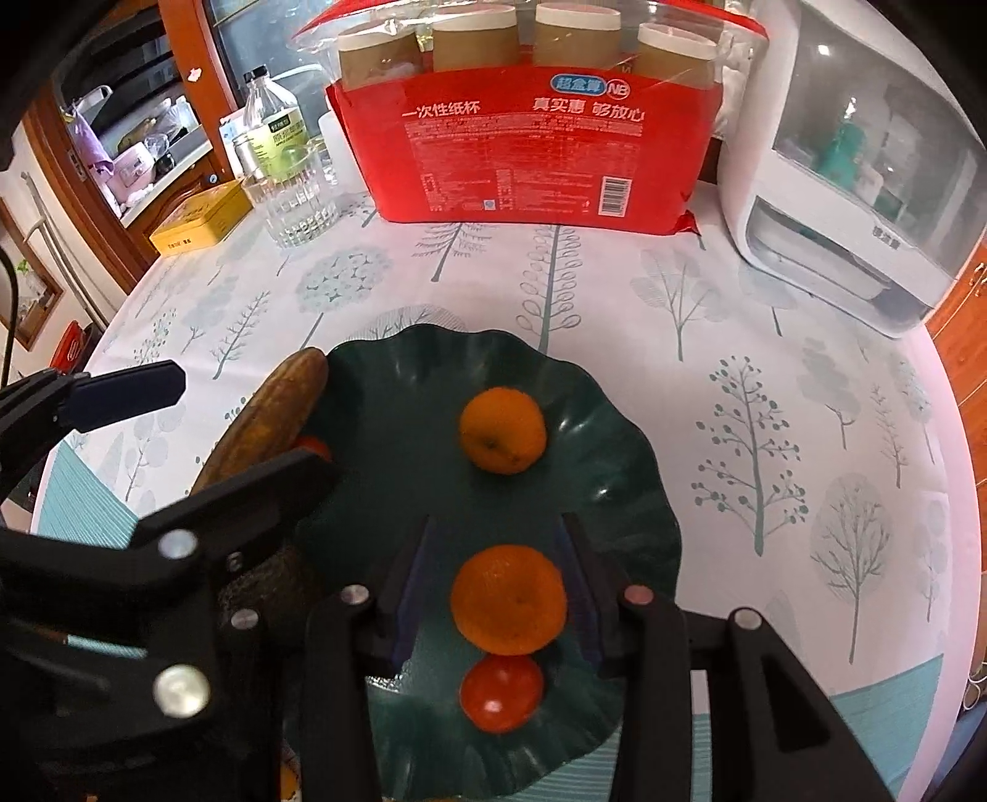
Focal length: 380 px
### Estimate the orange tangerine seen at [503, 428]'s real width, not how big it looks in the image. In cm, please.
4.1 centimetres.

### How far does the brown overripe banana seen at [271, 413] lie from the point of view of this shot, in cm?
15.4 centimetres.

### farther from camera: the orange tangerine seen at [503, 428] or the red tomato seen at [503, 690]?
The orange tangerine.

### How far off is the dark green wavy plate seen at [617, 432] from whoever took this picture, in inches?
6.8 inches.

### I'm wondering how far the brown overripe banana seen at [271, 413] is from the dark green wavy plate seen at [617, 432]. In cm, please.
16.4 centimetres.

